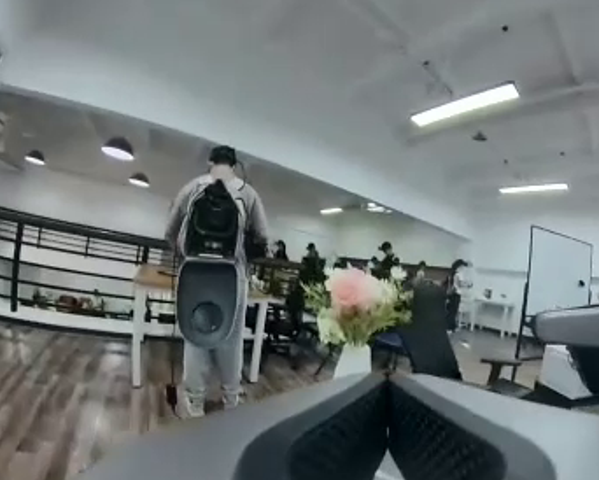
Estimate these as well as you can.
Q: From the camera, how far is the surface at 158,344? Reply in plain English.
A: Approximately 255 centimetres.
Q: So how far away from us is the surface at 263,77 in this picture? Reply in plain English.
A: 303 centimetres.
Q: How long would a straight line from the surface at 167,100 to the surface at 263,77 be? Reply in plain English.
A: ~114 centimetres
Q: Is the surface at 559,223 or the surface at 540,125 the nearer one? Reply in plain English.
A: Pretty sure it's the surface at 540,125.
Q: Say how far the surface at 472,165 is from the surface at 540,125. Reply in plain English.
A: It comes to 169 centimetres.
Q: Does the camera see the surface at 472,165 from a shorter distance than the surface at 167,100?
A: no
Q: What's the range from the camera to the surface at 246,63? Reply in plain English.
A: About 292 centimetres from the camera.
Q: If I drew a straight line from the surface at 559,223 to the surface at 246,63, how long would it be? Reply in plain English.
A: That's roughly 579 centimetres.
